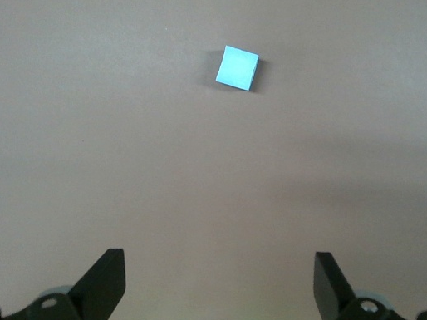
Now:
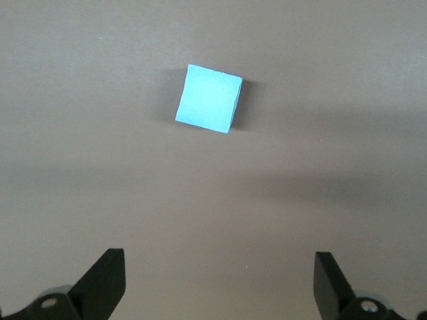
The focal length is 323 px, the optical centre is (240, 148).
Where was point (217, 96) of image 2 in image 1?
[243, 66]
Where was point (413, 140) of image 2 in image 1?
[372, 103]
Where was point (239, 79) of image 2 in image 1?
[257, 56]
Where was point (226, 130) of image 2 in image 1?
[247, 88]
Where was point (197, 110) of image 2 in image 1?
[229, 75]
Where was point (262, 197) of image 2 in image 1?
[268, 139]
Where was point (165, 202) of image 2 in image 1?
[203, 141]
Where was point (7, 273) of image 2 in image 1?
[92, 188]
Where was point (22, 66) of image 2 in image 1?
[114, 46]
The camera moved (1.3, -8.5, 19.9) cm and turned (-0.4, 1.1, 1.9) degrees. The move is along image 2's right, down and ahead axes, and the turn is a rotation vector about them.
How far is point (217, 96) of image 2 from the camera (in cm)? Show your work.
In image 1: (243, 66)
Lens distortion: small
Corrected for the turn = (243, 66) rotated by (0.4, -1.1, -1.9) degrees = (234, 64)
Parallax in y = 64 - 96 = -32 px
Pixels from centre = 64 - 148 = -84 px
Depth = (focal length × move down - pixels from centre × move ahead) / parallax = (323 × (-8.5) - (-84) × 19.9) / (-32) = (-2745.5 - (-1671.6)) / (-32) = -1073.9 / (-32) = 33.6 cm
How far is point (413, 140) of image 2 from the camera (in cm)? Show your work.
In image 1: (372, 103)
Lens distortion: small
Corrected for the turn = (372, 103) rotated by (0.4, -1.1, -1.9) degrees = (363, 97)
Parallax in x = 363 - 413 = -50 px
Pixels from centre = 363 - 240 = 123 px
Depth = (focal length × move right - pixels from centre × move ahead) / parallax = (323 × 1.3 - 123 × 19.9) / (-50) = (419.9 - 2447.7) / (-50) = -2027.8 / (-50) = 40.6 cm
